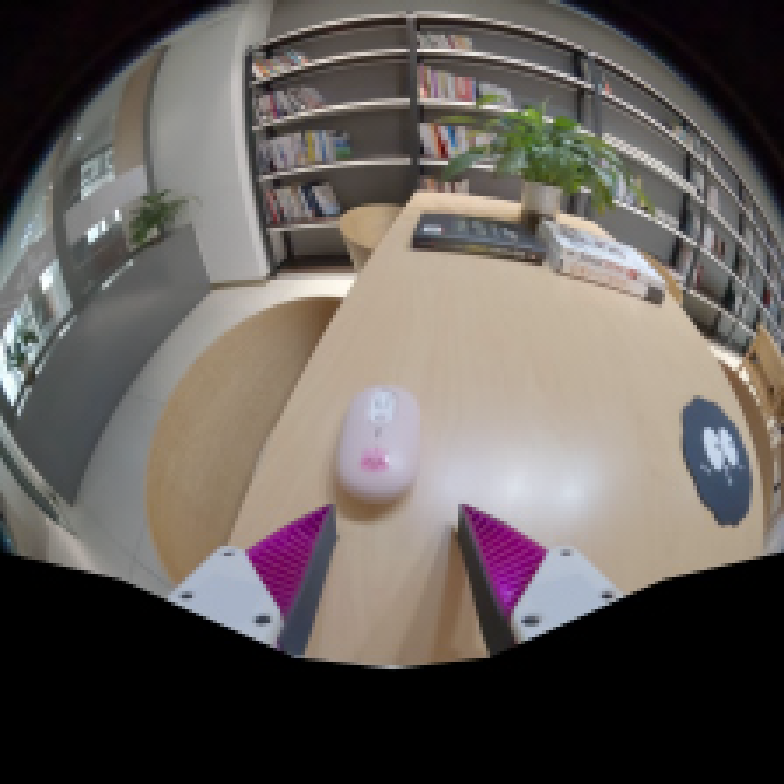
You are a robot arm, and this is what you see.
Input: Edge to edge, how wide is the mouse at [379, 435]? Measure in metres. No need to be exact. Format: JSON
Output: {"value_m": 0.05}
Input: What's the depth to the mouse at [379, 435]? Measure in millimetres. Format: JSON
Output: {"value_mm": 209}
